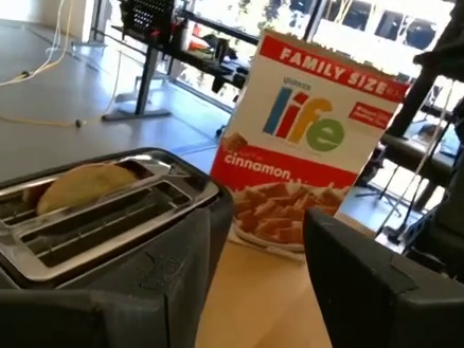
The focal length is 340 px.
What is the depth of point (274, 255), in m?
0.568
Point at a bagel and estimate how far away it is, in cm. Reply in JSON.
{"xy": [88, 187], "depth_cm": 28.2}
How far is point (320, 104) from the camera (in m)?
0.438
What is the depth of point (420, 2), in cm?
278.8
